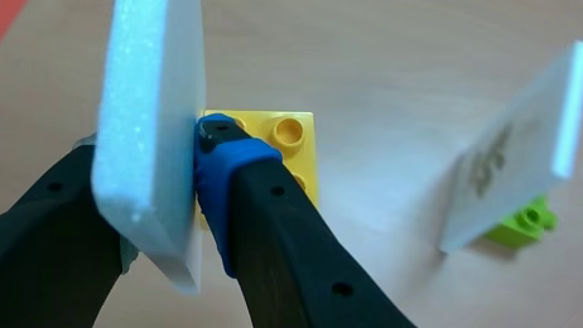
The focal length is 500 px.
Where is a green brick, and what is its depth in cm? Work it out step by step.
Position in the image: (525, 221)
Edge pixels: (497, 244), (551, 211)
Apparent size = √((551 - 497)² + (244 - 211)²) = 63 px
Real size ≈ 3.1 cm
Distance from the camera = focal length · real size / apparent size = 500 · 3.1 / 63 = 24.6 cm
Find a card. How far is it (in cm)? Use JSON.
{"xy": [154, 35], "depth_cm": 7.3}
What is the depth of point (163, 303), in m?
0.24
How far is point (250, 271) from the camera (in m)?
0.09
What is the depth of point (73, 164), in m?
0.10
